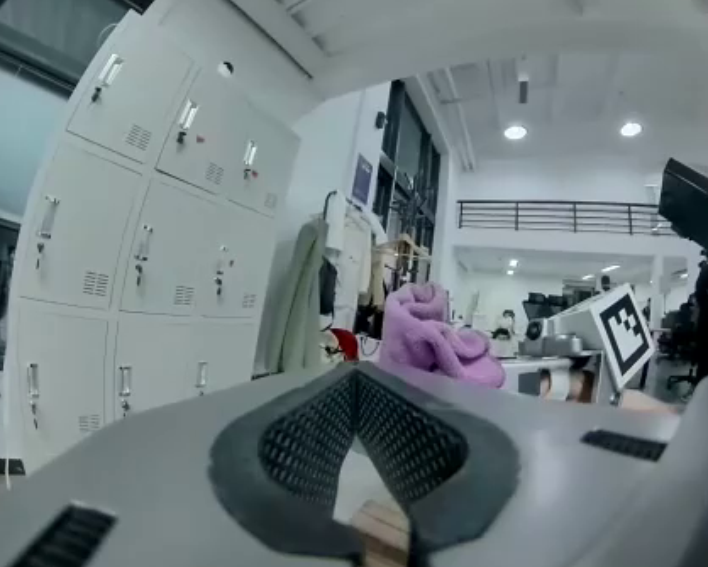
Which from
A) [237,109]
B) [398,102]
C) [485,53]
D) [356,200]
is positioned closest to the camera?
[237,109]

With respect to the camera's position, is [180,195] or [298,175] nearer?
[180,195]

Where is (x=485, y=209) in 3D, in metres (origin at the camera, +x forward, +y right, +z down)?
(5.952, 3.392, -1.833)

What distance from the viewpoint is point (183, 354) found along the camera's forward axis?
33.56 inches

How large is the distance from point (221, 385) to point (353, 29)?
2.331m

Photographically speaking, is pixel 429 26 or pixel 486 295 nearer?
pixel 429 26

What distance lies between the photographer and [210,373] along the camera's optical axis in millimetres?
966

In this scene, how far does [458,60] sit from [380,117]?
1576mm

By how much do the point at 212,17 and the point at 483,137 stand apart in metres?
6.271

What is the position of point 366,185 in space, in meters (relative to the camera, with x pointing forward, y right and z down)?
(2.597, 0.138, -1.050)

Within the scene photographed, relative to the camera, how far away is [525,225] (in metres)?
5.529

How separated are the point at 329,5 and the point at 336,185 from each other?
1429 mm

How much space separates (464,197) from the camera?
6186mm

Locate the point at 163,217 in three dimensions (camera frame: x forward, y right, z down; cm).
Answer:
(70.3, -62.4, -19.5)

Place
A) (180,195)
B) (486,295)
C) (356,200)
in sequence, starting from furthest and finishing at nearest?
(486,295)
(356,200)
(180,195)

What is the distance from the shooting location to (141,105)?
1.747 feet

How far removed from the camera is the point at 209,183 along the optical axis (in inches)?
31.98

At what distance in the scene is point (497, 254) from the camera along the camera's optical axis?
247.13 inches

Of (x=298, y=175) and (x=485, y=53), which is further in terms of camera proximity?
(x=298, y=175)

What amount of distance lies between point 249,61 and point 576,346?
201.1 centimetres

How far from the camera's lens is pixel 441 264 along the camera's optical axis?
557.4cm

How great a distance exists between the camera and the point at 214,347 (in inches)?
38.03

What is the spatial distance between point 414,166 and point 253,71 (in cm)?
392.0
